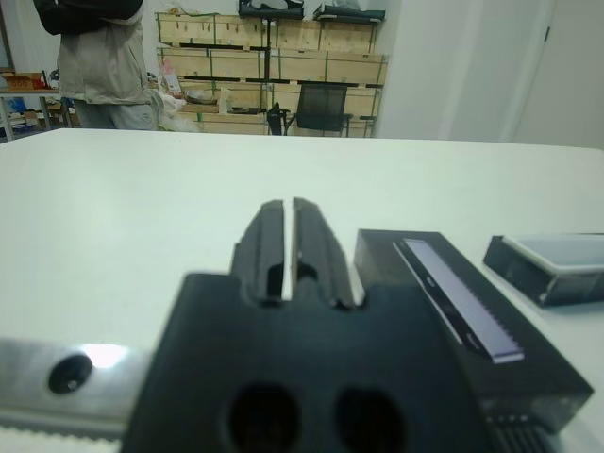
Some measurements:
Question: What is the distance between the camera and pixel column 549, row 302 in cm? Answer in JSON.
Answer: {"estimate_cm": 13.4}

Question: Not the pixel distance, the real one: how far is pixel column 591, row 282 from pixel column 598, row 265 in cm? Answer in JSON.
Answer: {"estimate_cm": 0.9}

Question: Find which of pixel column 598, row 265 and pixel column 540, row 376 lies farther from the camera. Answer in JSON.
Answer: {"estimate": "pixel column 598, row 265"}

